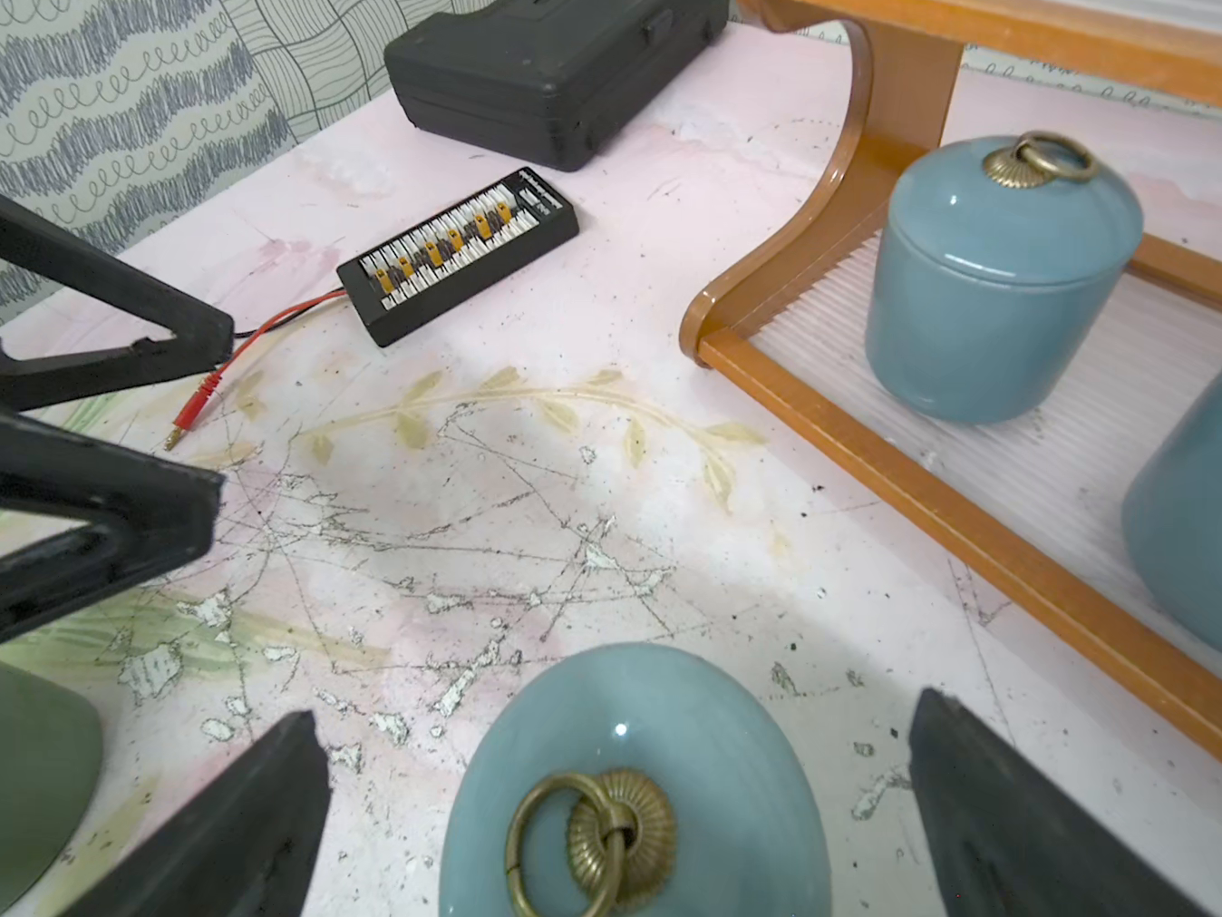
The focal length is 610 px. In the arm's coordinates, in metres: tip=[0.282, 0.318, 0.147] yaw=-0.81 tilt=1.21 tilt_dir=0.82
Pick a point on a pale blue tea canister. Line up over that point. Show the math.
Pale blue tea canister: pixel (636, 821)
Going straight down, the gripper lands at: (642, 794)
Gap right in the image: about -0.001 m
Gap up in the image: about -0.004 m
Image right, in the arm's axes = (cos(yaw), sin(yaw)) = (cos(-0.81), sin(-0.81)) = (0.689, -0.724)
Image up, in the arm's axes = (-sin(yaw), cos(yaw)) = (0.724, 0.689)
Move = gap right * image right + gap up * image up = -0.001 * (0.689, -0.724) + (-0.004) * (0.724, 0.689) = (-0.004, -0.002) m
Target = tip + move = (0.282, 0.318) + (-0.004, -0.002) = (0.278, 0.316) m
Distance to move = sqrt((-0.004)^2 + (-0.002)^2) = 0.004 m
Lined up before the move (within 0.02 m)? 0.004 < 0.02, so yes
